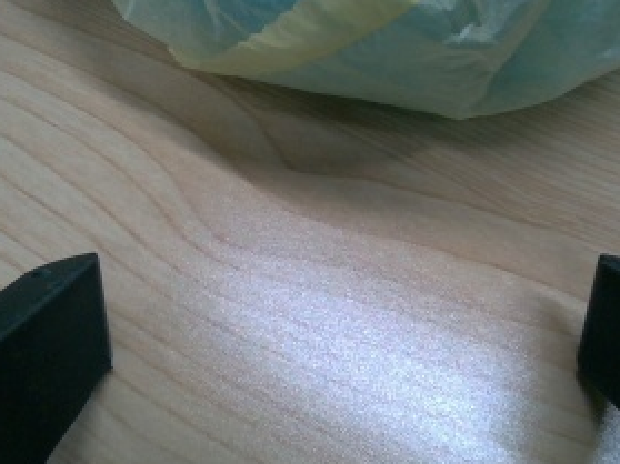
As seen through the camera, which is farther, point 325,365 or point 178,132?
point 178,132

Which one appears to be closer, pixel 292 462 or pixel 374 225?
pixel 292 462

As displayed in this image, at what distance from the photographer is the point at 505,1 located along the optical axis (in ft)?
0.282

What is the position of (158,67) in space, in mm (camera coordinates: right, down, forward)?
(-41, -45, 132)

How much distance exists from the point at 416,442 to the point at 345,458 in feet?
0.045

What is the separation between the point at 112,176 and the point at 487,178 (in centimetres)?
9.0

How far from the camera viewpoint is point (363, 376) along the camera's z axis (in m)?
0.095

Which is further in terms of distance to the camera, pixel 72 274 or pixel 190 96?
pixel 190 96

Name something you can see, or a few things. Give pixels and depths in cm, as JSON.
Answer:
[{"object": "bag", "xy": [452, 34], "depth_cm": 8.9}]

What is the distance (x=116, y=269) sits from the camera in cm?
10.4

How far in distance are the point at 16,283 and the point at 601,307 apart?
3.64 inches

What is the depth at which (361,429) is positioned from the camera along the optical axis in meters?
0.090

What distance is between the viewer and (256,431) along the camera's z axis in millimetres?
90

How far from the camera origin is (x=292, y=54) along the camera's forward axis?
0.097 meters

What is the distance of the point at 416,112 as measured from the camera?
0.411 ft

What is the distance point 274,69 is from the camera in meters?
0.105

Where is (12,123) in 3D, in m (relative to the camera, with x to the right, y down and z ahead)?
(-0.076, -0.028, 0.122)

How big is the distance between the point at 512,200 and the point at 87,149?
10.3cm
